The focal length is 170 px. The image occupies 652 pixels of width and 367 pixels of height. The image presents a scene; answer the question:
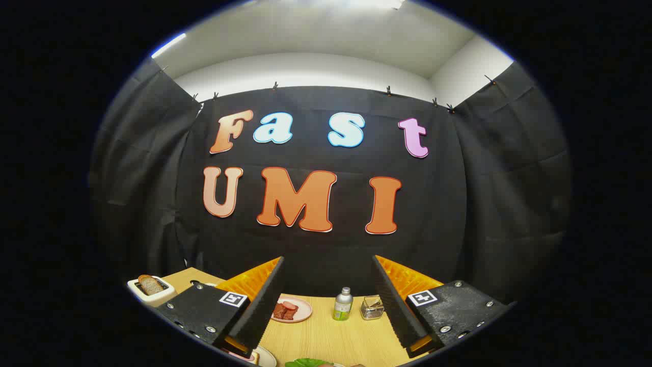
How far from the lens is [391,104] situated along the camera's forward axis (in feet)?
3.019

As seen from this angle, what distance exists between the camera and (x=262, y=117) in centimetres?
91.5

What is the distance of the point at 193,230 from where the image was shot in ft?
2.646

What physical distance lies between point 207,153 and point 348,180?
3.131ft

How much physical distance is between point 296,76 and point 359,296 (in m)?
1.883

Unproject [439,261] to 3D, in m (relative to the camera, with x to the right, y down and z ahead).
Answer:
(0.595, 0.445, 0.688)

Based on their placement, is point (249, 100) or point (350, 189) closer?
point (350, 189)

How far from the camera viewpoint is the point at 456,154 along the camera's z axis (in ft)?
2.677

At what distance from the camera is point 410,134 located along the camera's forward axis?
0.857 m

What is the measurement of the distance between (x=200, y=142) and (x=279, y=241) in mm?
1000

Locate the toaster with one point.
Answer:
[152, 294]

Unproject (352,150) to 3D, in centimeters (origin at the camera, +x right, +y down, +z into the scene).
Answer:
(11.2, -23.3, 82.1)

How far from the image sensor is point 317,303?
21.82 inches

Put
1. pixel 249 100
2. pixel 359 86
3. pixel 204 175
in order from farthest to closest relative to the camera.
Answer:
pixel 359 86
pixel 249 100
pixel 204 175

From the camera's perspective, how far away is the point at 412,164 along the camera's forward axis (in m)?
0.806

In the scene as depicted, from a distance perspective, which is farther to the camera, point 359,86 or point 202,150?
point 359,86

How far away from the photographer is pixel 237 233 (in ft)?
2.519

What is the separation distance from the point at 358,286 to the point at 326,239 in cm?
32.4
